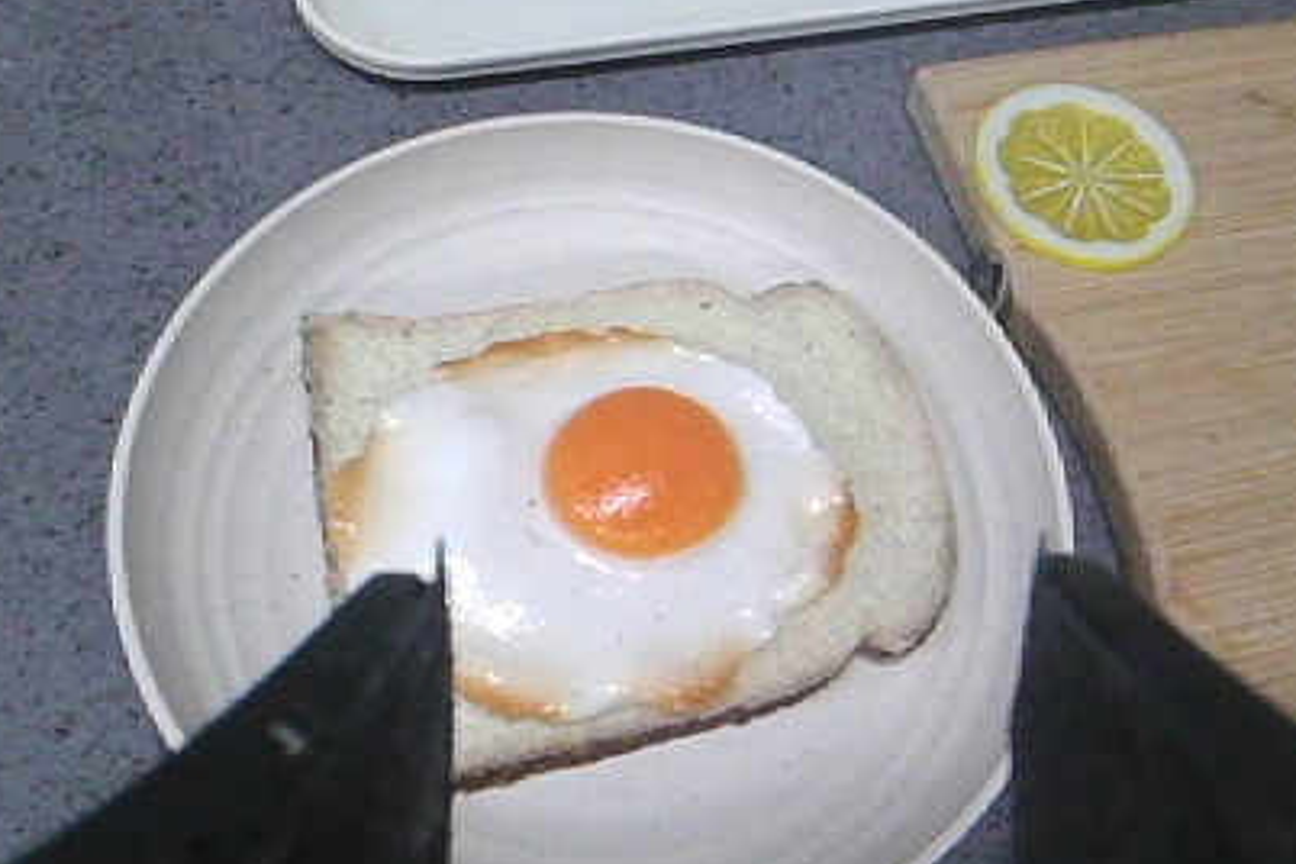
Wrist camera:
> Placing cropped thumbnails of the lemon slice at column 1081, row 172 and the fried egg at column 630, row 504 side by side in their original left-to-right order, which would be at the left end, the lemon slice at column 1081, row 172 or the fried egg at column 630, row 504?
The fried egg
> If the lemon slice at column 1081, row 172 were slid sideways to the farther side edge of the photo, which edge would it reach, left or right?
Left
